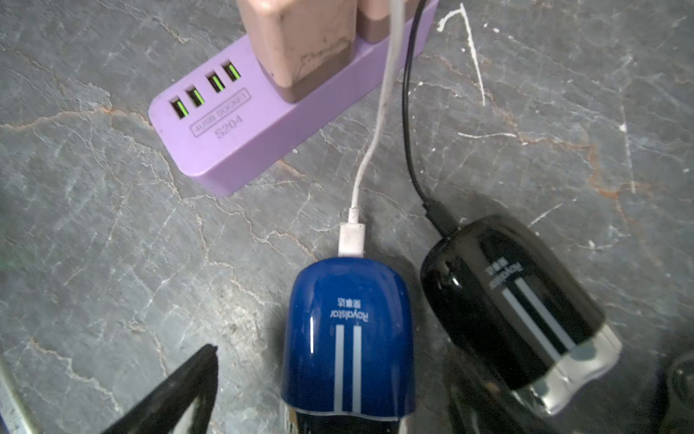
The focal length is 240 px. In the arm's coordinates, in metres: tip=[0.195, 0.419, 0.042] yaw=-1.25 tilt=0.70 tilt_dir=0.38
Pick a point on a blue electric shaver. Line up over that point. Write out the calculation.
Blue electric shaver: pixel (347, 337)
Going straight down, the gripper lands at: (335, 356)
Gap right in the picture ≈ 0.005 m
Gap up in the picture ≈ 0.008 m
Picture right, in the arm's axes = (cos(yaw), sin(yaw)) = (cos(-1.25), sin(-1.25)) = (0.315, -0.949)
Picture up, in the arm's axes = (-sin(yaw), cos(yaw)) = (0.949, 0.315)
Move = gap right × picture right + gap up × picture up = 0.005 × (0.315, -0.949) + 0.008 × (0.949, 0.315) = (0.009, -0.002) m
Goal = tip + move = (0.195, 0.419) + (0.009, -0.002) = (0.204, 0.417) m
Length of the move = √(0.009² + (-0.002)²) = 0.009 m
Lined up to begin with (within 0.02 m)? 0.009 < 0.02, so yes
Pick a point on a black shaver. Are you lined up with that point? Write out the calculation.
Black shaver: pixel (514, 312)
Going straight down, the gripper lands at: (335, 356)
Gap right in the picture ≈ 0.067 m
Gap up in the picture ≈ 0.017 m
Picture right, in the arm's axes = (cos(yaw), sin(yaw)) = (cos(-1.25), sin(-1.25)) = (0.315, -0.949)
Picture up, in the arm's axes = (-sin(yaw), cos(yaw)) = (0.949, 0.315)
Move = gap right × picture right + gap up × picture up = 0.067 × (0.315, -0.949) + 0.017 × (0.949, 0.315) = (0.037, -0.058) m
Goal = tip + move = (0.195, 0.419) + (0.037, -0.058) = (0.232, 0.361) m
Length of the move = √(0.037² + (-0.058)²) = 0.069 m
Lined up (within 0.02 m)? 0.069 ≥ 0.02, so no
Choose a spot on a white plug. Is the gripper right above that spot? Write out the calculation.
White plug: pixel (351, 238)
Going straight down, the gripper lands at: (335, 356)
Gap right in the picture ≈ 0.007 m
Gap up in the picture ≈ 0.046 m
Picture right, in the arm's axes = (cos(yaw), sin(yaw)) = (cos(-1.25), sin(-1.25)) = (0.315, -0.949)
Picture up, in the arm's axes = (-sin(yaw), cos(yaw)) = (0.949, 0.315)
Move = gap right × picture right + gap up × picture up = 0.007 × (0.315, -0.949) + 0.046 × (0.949, 0.315) = (0.046, 0.008) m
Goal = tip + move = (0.195, 0.419) + (0.046, 0.008) = (0.241, 0.427) m
Length of the move = √(0.046² + 0.008²) = 0.047 m
Lined up (within 0.02 m)? 0.047 ≥ 0.02, so no
